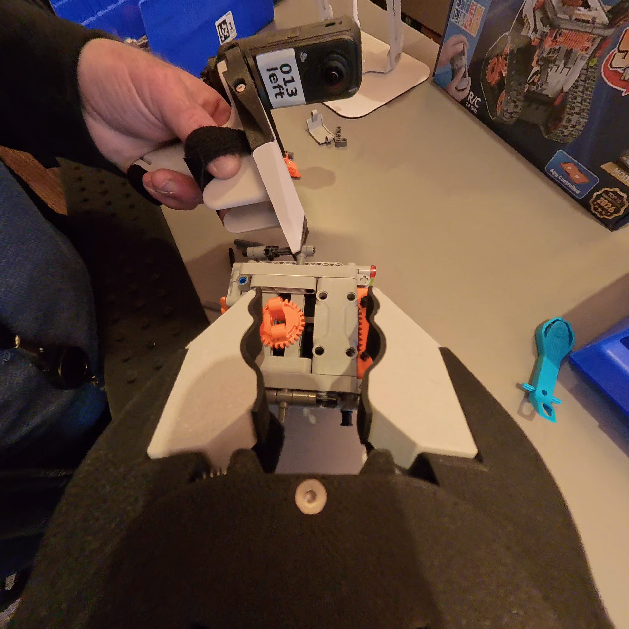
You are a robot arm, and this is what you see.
deeper object, pixel (55,174) vs pixel (83,148)	Pixel (55,174).
depth gap pixel (345,11) vs pixel (608,224)	21.8 cm.
less depth (pixel (469,129) vs pixel (391,292))	Pixel (391,292).
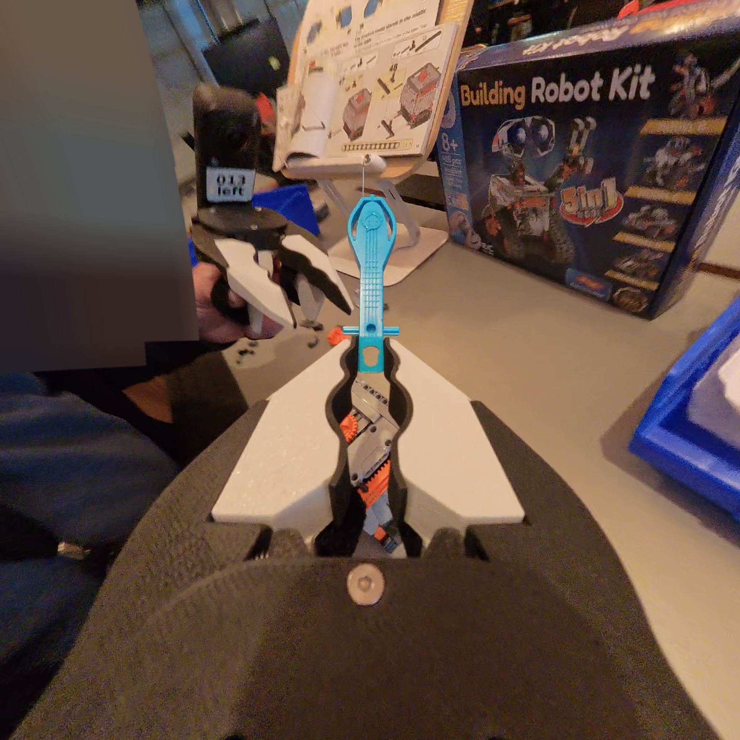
deeper object, pixel (408,472) vs pixel (384,433)	Pixel (384,433).
depth gap pixel (317,121) vs pixel (217,449)	36.9 cm.
less depth (pixel (531,130) vs pixel (576,312))	Pixel (531,130).
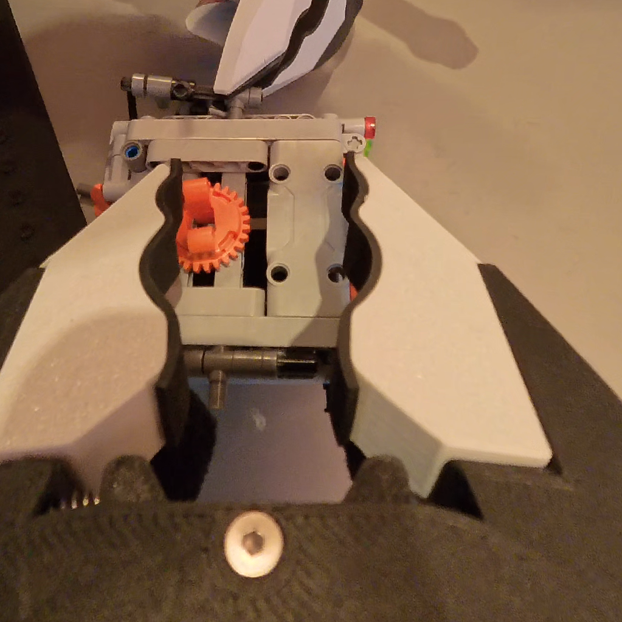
deeper object, pixel (139,171) vs pixel (76,616)	Pixel (139,171).
depth gap pixel (259,439) vs pixel (404,599)	17.6 cm.
less depth (pixel (554,203) vs pixel (92,234))	Pixel (92,234).
